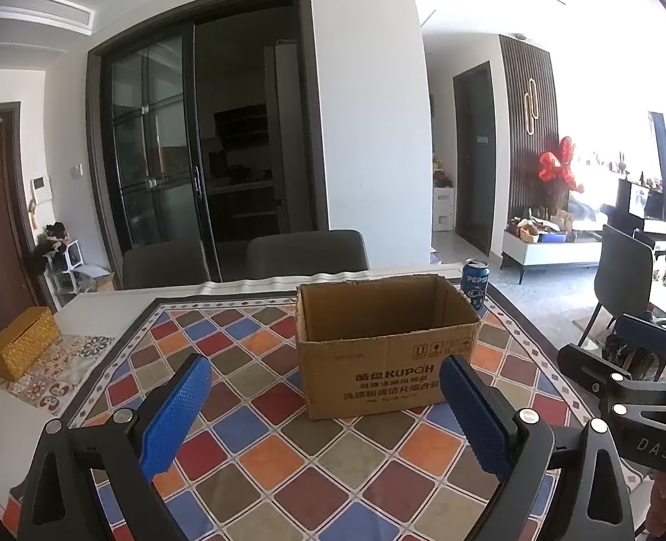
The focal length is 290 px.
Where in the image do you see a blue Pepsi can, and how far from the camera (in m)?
(474, 283), 0.575 m

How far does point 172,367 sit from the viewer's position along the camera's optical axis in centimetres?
48.4

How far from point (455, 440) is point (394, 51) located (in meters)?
1.675

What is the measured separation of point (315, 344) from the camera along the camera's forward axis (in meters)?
0.313

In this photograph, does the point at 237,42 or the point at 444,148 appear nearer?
the point at 237,42

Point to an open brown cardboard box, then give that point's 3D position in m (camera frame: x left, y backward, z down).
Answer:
[384, 346], at (-0.060, -0.320, 0.087)

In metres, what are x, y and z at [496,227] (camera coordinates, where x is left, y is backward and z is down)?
(-1.666, -2.568, -0.437)

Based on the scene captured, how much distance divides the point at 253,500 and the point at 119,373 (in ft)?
1.339

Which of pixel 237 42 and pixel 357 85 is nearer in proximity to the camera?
pixel 357 85

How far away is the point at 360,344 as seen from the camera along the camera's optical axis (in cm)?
31.6

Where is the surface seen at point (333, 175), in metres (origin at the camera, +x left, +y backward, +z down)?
(-0.003, -1.465, -0.501)

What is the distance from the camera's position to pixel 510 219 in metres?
2.337

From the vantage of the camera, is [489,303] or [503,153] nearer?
[489,303]

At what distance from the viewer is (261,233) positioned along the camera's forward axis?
3.452 m

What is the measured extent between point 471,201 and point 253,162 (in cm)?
278.6

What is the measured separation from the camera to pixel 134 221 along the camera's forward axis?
1.630 meters

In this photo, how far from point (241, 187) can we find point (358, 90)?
2326 mm

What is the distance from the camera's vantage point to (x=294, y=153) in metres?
1.570

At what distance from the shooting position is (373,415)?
1.245ft

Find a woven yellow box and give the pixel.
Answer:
[22, 340]
